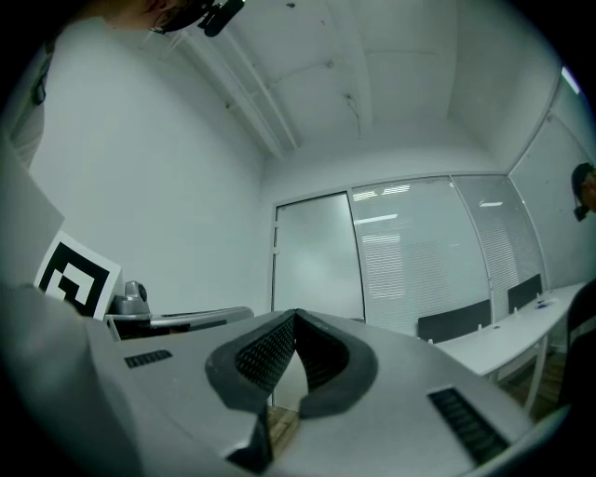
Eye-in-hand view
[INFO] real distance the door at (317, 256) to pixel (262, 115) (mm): 2020
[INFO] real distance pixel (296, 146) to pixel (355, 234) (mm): 1759
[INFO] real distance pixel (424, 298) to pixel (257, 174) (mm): 2509
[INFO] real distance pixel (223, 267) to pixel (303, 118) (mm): 2359
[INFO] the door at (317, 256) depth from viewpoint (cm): 139.6
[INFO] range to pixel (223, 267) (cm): 122.9
